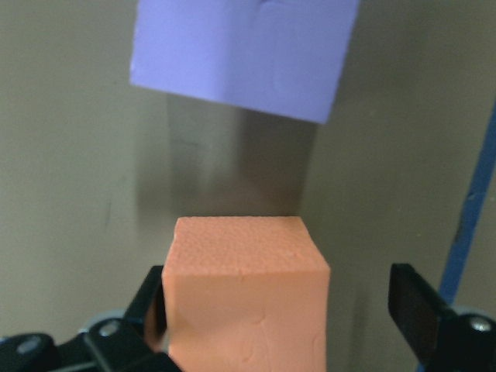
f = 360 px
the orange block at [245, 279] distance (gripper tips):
4.3 centimetres.
